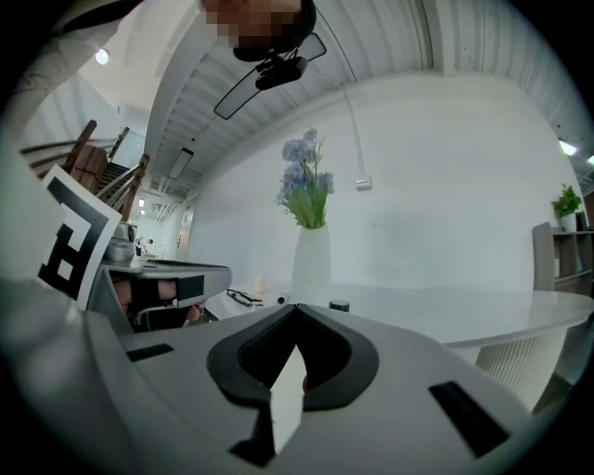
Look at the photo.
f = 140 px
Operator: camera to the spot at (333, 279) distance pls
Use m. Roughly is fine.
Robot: 0.76 m
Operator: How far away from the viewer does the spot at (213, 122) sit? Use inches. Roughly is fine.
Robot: 58 in
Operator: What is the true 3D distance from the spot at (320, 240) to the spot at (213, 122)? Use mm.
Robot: 2329 mm
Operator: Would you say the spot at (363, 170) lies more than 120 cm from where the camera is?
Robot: no
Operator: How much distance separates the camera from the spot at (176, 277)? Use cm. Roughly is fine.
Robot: 9 cm
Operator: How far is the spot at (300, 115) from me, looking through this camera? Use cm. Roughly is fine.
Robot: 123 cm
